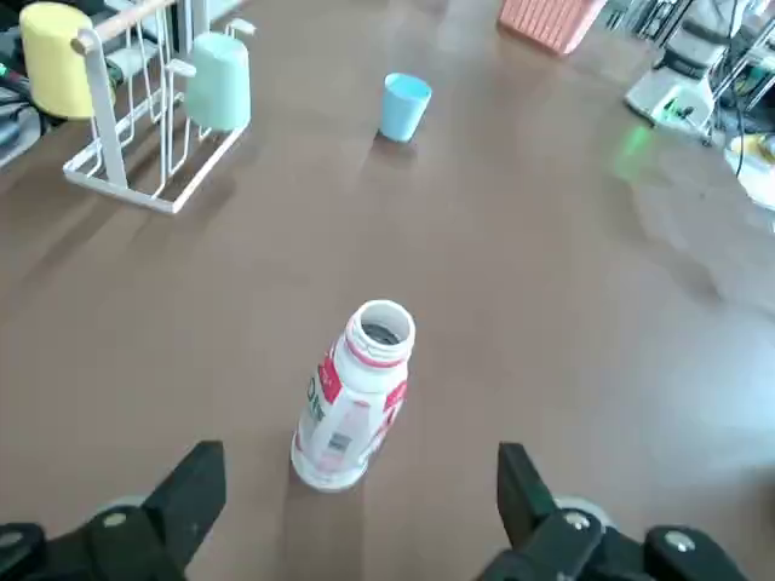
quick one: x, y, z of the small light-blue cup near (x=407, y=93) from the camera in inches? axes x right, y down, z forward.
(1.2, -13.3, 30.6)
Provide the 3D position vector of the likely slippery bottle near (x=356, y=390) in the camera's frame, axes x right, y down, z forward, in inches.
(-0.8, 2.2, 11.1)
